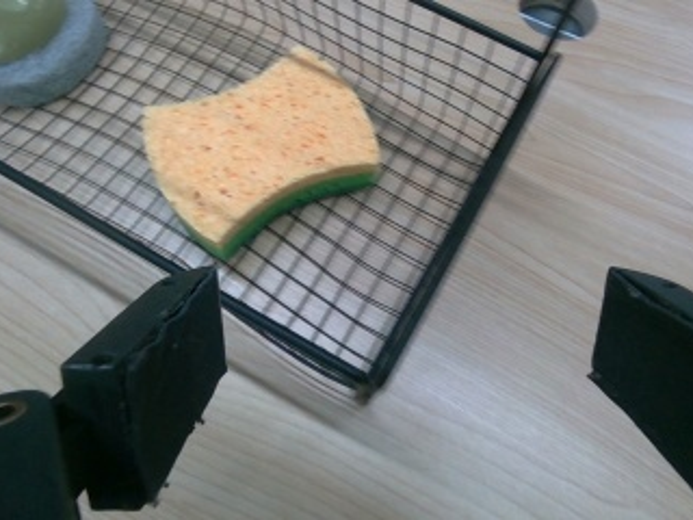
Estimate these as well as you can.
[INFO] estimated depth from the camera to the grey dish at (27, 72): 242 millimeters
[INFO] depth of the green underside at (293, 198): 220 millimeters
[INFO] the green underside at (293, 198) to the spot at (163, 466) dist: 159 millimeters
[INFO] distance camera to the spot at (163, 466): 73 millimeters
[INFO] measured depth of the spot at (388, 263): 224 millimeters
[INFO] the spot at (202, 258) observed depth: 225 millimeters
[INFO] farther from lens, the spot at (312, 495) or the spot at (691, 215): the spot at (691, 215)
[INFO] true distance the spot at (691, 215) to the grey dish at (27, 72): 347 millimeters
